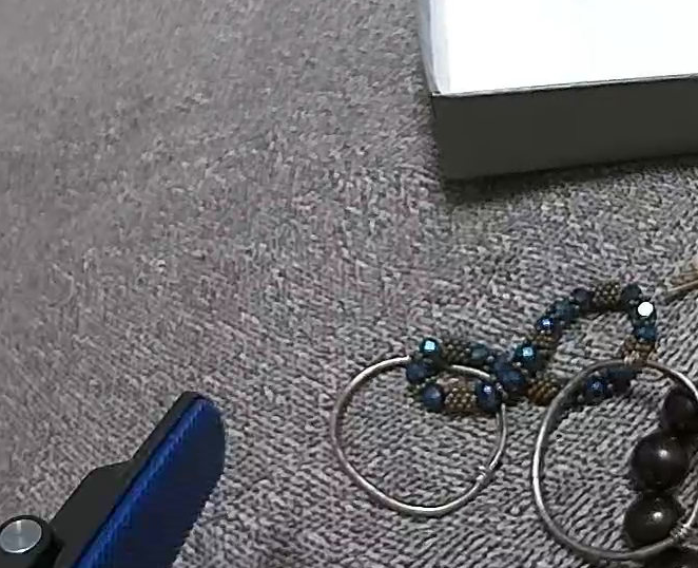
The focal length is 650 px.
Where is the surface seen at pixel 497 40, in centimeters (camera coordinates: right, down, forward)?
(6.0, -10.2, 25.5)

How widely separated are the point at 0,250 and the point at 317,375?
0.171 m

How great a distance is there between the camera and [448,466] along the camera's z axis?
0.159 m

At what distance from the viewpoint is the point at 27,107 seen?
0.331 m

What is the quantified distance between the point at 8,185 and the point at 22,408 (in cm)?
13.4

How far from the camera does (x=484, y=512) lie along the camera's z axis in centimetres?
15.0

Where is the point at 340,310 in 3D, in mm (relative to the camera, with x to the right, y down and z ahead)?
(-3, 8, 198)

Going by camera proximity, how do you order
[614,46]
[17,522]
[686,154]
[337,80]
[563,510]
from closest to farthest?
[17,522], [563,510], [686,154], [614,46], [337,80]

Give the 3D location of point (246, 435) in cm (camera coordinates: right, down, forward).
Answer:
(-3.0, 4.2, 17.8)

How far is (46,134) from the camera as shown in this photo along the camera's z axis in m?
0.308

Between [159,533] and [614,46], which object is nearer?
[159,533]

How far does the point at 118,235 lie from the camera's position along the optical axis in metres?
0.243

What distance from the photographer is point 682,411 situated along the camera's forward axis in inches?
5.50

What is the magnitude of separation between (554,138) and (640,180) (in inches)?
1.29

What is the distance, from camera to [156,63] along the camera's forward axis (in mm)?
318

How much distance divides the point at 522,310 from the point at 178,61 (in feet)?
0.742

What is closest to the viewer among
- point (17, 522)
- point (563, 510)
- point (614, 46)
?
point (17, 522)

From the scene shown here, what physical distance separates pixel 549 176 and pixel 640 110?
0.039 meters

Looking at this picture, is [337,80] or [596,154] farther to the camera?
[337,80]

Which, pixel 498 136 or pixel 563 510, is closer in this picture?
pixel 563 510

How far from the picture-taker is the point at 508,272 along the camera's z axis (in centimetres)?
18.7

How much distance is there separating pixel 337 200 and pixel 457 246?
4.8 cm

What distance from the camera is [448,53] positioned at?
25.7 cm
